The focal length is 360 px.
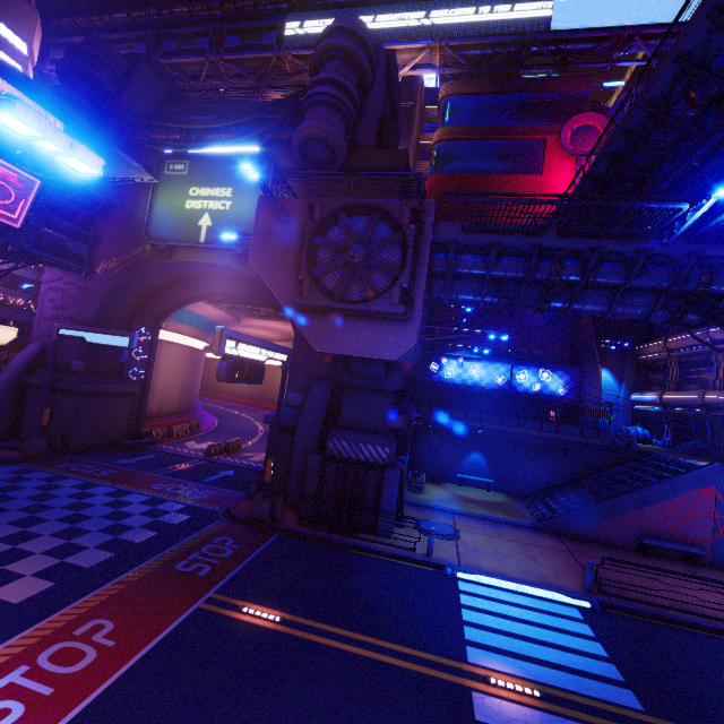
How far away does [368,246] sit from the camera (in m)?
13.2

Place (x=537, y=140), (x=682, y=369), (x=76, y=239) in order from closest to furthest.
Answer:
(x=76, y=239), (x=682, y=369), (x=537, y=140)

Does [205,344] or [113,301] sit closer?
[113,301]

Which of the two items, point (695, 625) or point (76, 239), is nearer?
point (695, 625)

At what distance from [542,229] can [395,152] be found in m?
9.80

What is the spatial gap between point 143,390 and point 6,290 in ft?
82.6

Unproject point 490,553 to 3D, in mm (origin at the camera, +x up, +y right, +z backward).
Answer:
(-7817, 5234, -14758)

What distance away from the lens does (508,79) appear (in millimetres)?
34750

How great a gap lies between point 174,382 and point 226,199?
58.2 ft

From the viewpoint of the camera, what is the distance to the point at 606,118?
31.0 meters

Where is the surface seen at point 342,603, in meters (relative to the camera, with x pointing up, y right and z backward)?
(-6.94, -0.57, -10.40)

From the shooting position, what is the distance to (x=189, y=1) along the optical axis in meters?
41.1

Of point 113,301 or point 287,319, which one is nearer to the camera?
point 113,301

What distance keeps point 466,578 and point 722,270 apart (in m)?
14.3

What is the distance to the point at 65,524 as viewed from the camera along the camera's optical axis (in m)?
12.8

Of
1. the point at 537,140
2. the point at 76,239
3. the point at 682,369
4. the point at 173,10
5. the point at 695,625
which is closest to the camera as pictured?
the point at 695,625

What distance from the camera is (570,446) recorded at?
24156 millimetres

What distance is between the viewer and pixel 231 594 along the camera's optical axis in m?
10.1

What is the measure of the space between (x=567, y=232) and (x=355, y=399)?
10.6 meters

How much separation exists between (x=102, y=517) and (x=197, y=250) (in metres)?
14.6

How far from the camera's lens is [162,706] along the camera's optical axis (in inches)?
259

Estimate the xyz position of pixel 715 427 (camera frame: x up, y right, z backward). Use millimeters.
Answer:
(-4481, 24353, -24938)

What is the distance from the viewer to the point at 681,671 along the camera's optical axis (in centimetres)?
947
